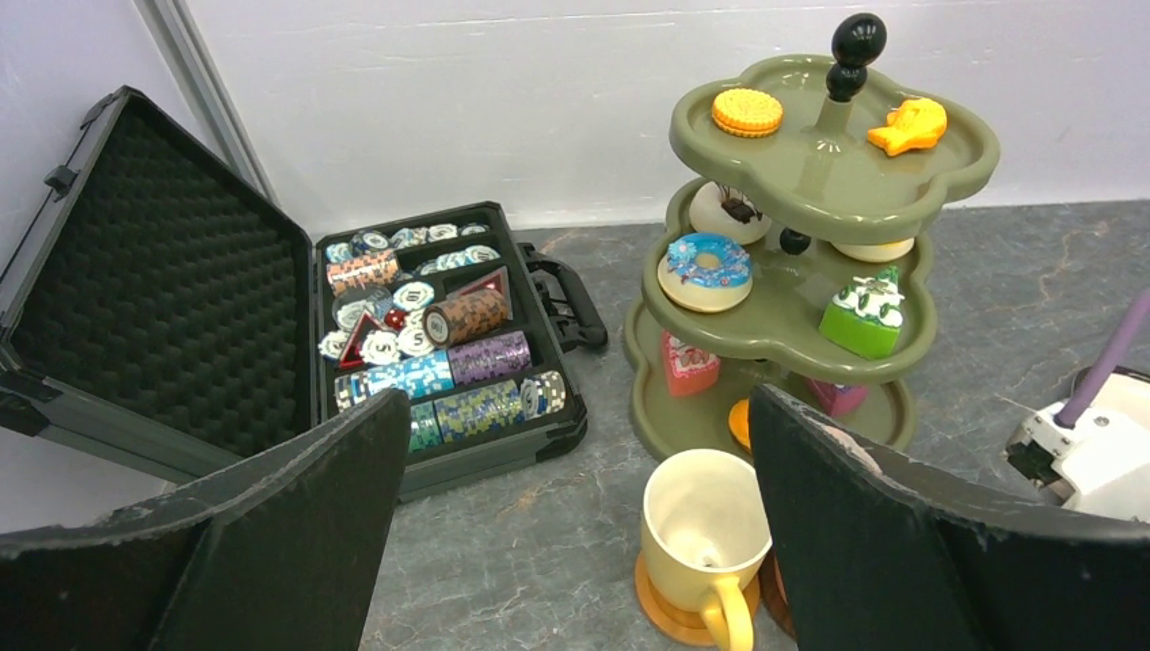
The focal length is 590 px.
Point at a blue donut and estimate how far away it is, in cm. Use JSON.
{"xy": [692, 244], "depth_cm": 43.5}
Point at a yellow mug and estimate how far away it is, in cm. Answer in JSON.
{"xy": [704, 543], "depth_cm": 42.2}
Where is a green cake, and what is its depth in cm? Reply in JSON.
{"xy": [860, 324], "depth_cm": 39.1}
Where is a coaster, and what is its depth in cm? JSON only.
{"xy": [681, 624], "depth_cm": 39.8}
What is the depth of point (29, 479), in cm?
42.0
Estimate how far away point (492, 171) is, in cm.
71.4
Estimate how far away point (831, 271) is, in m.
0.459
